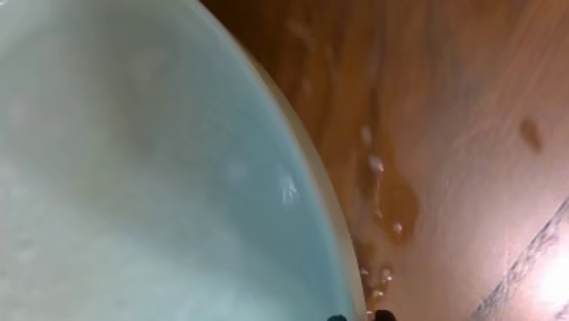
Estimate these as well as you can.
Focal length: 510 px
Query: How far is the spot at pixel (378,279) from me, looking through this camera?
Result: 175mm
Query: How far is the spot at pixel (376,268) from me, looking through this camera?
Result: 174mm
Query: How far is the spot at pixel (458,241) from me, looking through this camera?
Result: 166mm
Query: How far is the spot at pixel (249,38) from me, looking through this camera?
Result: 163mm
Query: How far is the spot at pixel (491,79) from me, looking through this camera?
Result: 150mm
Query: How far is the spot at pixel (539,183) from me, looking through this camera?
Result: 155mm
